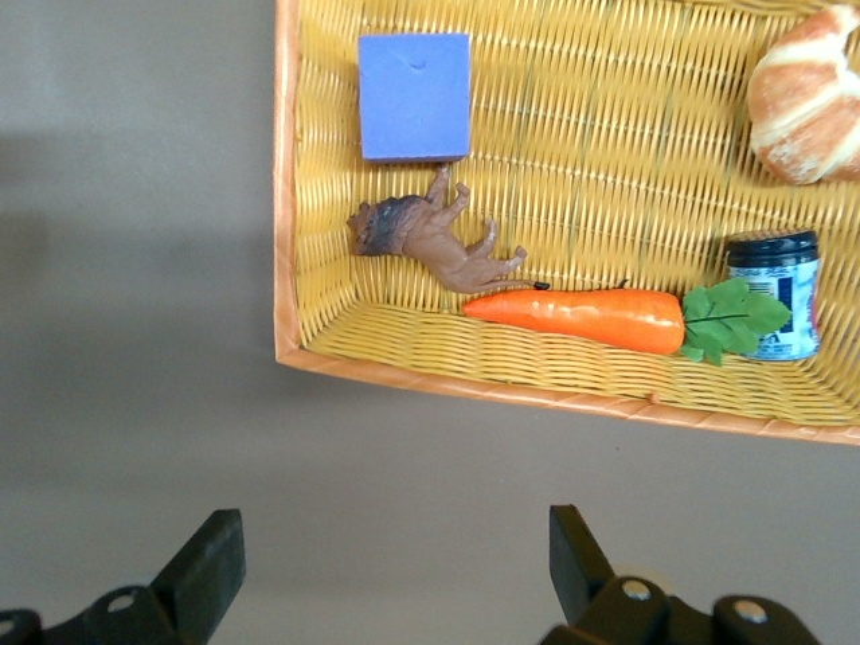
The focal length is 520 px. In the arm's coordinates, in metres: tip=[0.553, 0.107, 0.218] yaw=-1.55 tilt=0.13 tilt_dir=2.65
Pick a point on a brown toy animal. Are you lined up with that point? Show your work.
Brown toy animal: at (410, 225)
Spot straight below the gripper: (429, 362)
Offset right in the picture ~ -0.012 m
Offset up in the picture ~ 0.082 m
Picture right, in the arm's axes = (cos(yaw), sin(yaw)) = (cos(-1.55), sin(-1.55)) = (0.021, -1.000)
Picture up, in the arm's axes = (-sin(yaw), cos(yaw)) = (1.000, 0.021)
Move = offset right * picture right + offset up * picture up = -0.012 * (0.021, -1.000) + 0.082 * (1.000, 0.021) = (0.082, 0.014) m
New position = tip + move = (0.553, 0.107) + (0.082, 0.014) = (0.635, 0.121) m
Distance to move = sqrt(0.082**2 + 0.014**2) = 0.083 m
Lined up (within 0.02 m)? 0.083 >= 0.02, so no
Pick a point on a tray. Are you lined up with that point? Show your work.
Tray: at (610, 164)
Spot straight below the gripper: (429, 362)
Offset right in the picture ~ 0.118 m
Offset up in the picture ~ 0.120 m
Picture right, in the arm's axes = (cos(yaw), sin(yaw)) = (cos(-1.55), sin(-1.55)) = (0.021, -1.000)
Picture up, in the arm's axes = (-sin(yaw), cos(yaw)) = (1.000, 0.021)
Move = offset right * picture right + offset up * picture up = 0.118 * (0.021, -1.000) + 0.120 * (1.000, 0.021) = (0.122, -0.115) m
New position = tip + move = (0.553, 0.107) + (0.122, -0.115) = (0.675, -0.008) m
Distance to move = sqrt(0.122**2 + (-0.115)**2) = 0.168 m
Lined up (within 0.02 m)? 0.168 >= 0.02, so no
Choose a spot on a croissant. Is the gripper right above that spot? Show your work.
Croissant: at (804, 90)
Spot straight below the gripper: (429, 362)
Offset right in the picture ~ 0.211 m
Offset up in the picture ~ 0.156 m
Picture right, in the arm's axes = (cos(yaw), sin(yaw)) = (cos(-1.55), sin(-1.55)) = (0.021, -1.000)
Picture up, in the arm's axes = (-sin(yaw), cos(yaw)) = (1.000, 0.021)
Move = offset right * picture right + offset up * picture up = 0.211 * (0.021, -1.000) + 0.156 * (1.000, 0.021) = (0.160, -0.208) m
New position = tip + move = (0.553, 0.107) + (0.160, -0.208) = (0.713, -0.101) m
Distance to move = sqrt(0.160**2 + (-0.208)**2) = 0.262 m
Lined up (within 0.02 m)? 0.262 >= 0.02, so no
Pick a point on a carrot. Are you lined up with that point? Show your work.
Carrot: at (628, 319)
Spot straight below the gripper: (429, 362)
Offset right in the picture ~ 0.126 m
Offset up in the picture ~ 0.022 m
Picture right, in the arm's axes = (cos(yaw), sin(yaw)) = (cos(-1.55), sin(-1.55)) = (0.021, -1.000)
Picture up, in the arm's axes = (-sin(yaw), cos(yaw)) = (1.000, 0.021)
Move = offset right * picture right + offset up * picture up = 0.126 * (0.021, -1.000) + 0.022 * (1.000, 0.021) = (0.025, -0.126) m
New position = tip + move = (0.553, 0.107) + (0.025, -0.126) = (0.578, -0.019) m
Distance to move = sqrt(0.025**2 + (-0.126)**2) = 0.128 m
Lined up (within 0.02 m)? 0.128 >= 0.02, so no
